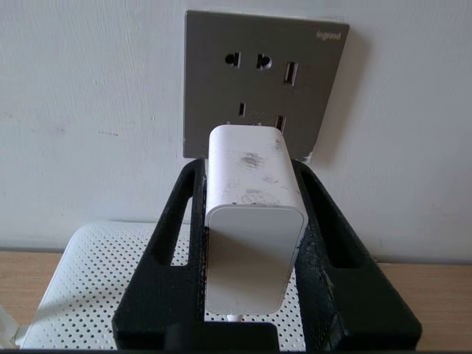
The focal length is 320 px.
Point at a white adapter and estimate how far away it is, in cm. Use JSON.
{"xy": [254, 218], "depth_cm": 8.5}
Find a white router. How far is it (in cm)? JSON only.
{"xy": [88, 278], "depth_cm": 22.0}
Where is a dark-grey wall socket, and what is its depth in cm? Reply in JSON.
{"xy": [265, 74], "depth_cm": 17.6}
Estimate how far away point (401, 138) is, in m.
0.21
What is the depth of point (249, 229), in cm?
8.8
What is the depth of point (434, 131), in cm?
20.8
